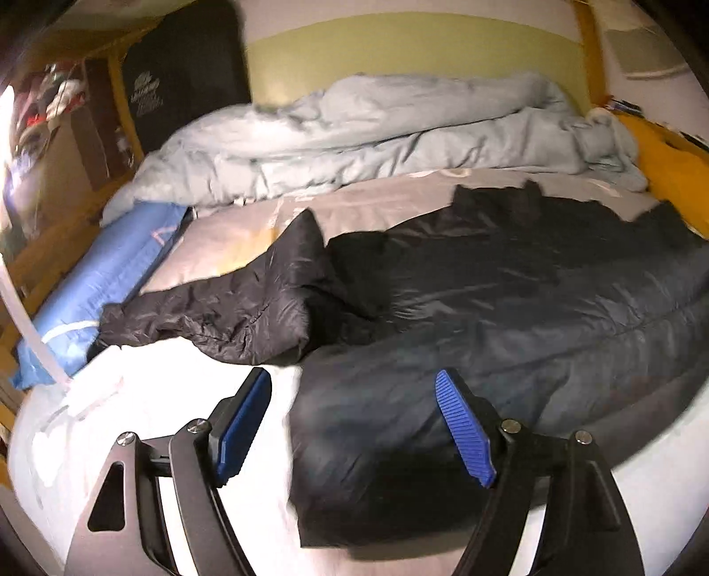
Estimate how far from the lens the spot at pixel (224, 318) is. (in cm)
29.8 centimeters

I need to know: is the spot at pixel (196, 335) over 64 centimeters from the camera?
Nope

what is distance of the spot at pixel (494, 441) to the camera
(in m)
0.065 meters

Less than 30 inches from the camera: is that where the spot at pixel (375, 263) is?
Yep

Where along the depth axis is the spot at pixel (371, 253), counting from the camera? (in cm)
34.0 centimeters

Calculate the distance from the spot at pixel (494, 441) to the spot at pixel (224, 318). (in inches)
12.0 inches

